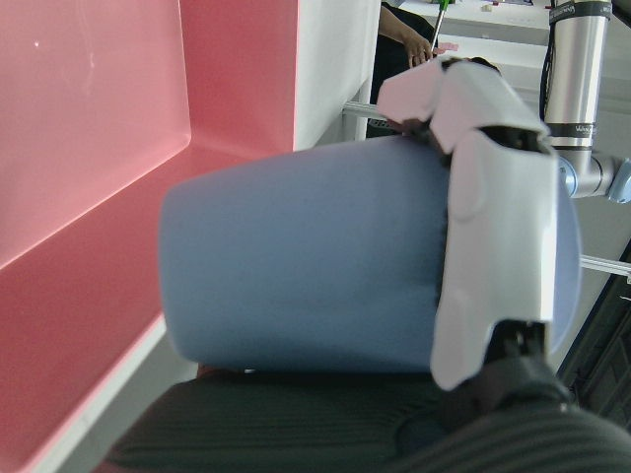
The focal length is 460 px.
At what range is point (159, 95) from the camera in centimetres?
32.7

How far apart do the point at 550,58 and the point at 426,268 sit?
2.226ft

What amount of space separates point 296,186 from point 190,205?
0.026 meters

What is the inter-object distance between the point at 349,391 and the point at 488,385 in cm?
3.6

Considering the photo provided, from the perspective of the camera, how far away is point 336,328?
98mm

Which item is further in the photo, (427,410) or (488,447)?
(427,410)

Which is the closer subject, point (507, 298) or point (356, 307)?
point (507, 298)

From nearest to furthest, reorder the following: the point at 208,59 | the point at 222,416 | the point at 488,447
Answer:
the point at 488,447 → the point at 222,416 → the point at 208,59

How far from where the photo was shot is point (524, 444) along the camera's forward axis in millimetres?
61

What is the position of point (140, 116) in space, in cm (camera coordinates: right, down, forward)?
(-12.1, -8.4, 31.3)

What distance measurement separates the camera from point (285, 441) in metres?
0.076

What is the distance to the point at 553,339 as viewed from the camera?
8.6 centimetres

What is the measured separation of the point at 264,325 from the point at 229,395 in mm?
16

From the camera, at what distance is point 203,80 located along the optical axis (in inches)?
13.77

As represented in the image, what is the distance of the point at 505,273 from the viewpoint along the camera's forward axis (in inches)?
2.86

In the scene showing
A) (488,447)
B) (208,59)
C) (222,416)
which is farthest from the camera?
(208,59)

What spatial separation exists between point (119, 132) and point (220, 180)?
0.218m

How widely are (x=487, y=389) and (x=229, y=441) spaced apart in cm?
4.3

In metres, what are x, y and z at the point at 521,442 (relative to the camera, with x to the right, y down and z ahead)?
(0.028, 0.028, 0.062)

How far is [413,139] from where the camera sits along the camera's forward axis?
10.5 cm

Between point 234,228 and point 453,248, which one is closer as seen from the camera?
point 453,248

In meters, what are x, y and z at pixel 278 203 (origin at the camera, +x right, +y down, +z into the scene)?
(-0.008, -0.008, 0.100)

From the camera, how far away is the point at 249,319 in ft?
0.327
